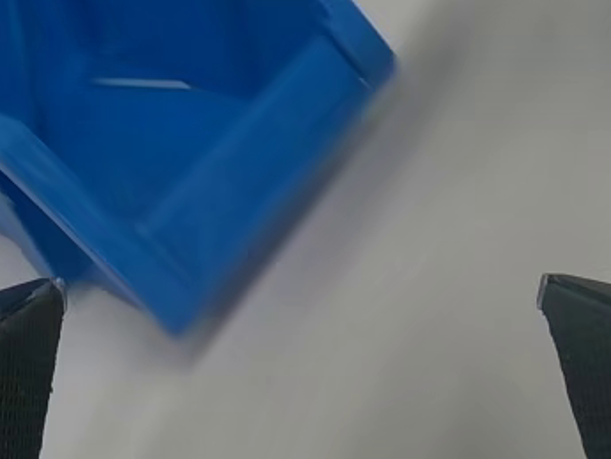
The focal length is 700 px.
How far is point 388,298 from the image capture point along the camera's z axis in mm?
210

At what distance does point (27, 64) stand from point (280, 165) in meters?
0.15

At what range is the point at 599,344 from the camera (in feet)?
0.29

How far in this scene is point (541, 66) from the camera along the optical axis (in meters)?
0.27

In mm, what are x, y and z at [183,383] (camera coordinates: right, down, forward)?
(-36, 45, 201)

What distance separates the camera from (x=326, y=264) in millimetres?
221

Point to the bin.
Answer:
[126,110]

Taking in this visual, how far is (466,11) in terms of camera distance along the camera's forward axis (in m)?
0.29

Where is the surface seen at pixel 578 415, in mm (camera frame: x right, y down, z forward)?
(36, 25, 95)

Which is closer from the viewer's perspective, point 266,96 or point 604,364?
point 604,364

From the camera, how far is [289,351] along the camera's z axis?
20.3 centimetres

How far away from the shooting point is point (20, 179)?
6.33 inches

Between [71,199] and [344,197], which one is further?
[344,197]

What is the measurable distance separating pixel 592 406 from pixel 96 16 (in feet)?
0.84

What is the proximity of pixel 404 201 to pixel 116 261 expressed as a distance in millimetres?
103

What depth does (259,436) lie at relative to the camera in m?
0.19

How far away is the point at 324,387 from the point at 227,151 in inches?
2.77

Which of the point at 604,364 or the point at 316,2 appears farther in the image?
the point at 316,2
